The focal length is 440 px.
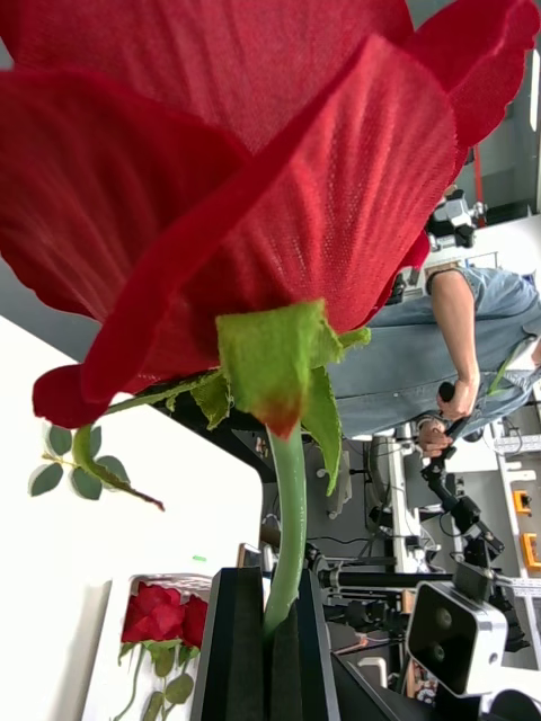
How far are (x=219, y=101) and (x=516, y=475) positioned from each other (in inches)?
205.58

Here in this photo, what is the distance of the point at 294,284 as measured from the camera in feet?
0.219

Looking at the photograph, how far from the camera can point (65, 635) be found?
1.648ft

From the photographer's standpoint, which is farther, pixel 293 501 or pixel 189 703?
pixel 189 703

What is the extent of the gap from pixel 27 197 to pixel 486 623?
0.259 metres

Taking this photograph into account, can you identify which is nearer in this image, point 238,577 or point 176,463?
point 238,577

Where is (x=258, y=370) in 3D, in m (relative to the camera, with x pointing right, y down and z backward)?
(-0.001, 0.001, -0.066)

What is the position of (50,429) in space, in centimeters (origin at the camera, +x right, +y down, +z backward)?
(-25.9, 8.2, -52.4)

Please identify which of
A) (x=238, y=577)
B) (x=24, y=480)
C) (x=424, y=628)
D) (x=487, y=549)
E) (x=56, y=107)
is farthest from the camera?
(x=487, y=549)

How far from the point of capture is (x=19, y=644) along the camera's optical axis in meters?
0.453

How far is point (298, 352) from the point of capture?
0.215ft

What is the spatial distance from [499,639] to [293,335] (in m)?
0.240

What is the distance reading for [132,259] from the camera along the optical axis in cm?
6.8

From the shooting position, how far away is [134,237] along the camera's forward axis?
66mm

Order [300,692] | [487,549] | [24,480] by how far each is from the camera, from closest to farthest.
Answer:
[300,692]
[24,480]
[487,549]

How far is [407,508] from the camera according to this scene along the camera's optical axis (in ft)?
8.838

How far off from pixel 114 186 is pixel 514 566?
5266 mm

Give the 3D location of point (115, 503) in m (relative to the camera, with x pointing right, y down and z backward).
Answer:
(-0.209, 0.195, -0.603)

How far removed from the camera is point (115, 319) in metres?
0.063

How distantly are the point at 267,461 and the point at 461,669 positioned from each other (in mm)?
2046

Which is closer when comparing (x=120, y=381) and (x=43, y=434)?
(x=120, y=381)

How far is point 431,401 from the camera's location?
120.8 cm

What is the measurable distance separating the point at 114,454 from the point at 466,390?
0.797 metres
